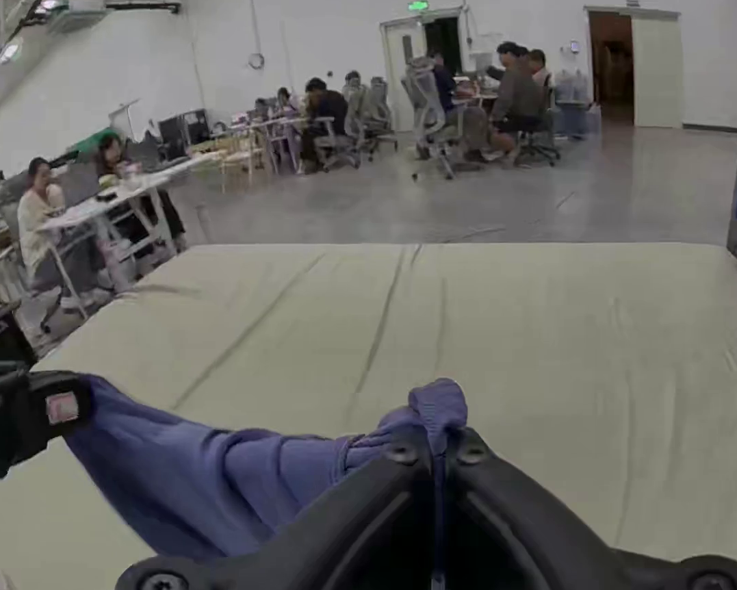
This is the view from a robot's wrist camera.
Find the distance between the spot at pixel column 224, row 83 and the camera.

286.0in

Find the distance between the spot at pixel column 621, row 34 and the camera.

176.0in

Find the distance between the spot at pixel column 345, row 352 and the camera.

30.6in

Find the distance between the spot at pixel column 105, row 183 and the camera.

84.1in

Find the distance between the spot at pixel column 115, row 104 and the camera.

325.2in

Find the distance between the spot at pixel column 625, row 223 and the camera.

87.0in

